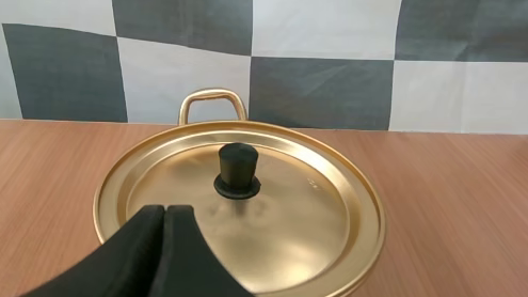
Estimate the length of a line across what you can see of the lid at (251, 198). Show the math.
Real span ~ 16.7 cm
Opposite edges: (129, 151), (379, 249)
Span in pixels = sqrt((379 - 129)**2 + (249 - 151)**2) = 269 px
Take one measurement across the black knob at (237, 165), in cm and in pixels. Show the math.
Real span ~ 3.2 cm
Opposite edges: (237, 143), (237, 199)
Span in pixels = 199 - 143 = 56 px
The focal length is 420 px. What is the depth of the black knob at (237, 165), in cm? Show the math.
Distance = focal length * real span / span in pixels = 420 * 3.2 / 56 = 24.0 cm
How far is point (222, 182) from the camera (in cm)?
25.4
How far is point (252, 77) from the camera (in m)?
0.453
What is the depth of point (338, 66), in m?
0.446
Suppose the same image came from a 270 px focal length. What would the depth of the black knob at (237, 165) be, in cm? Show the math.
Distance = focal length * real span / span in pixels = 270 * 3.2 / 56 = 15.4 cm
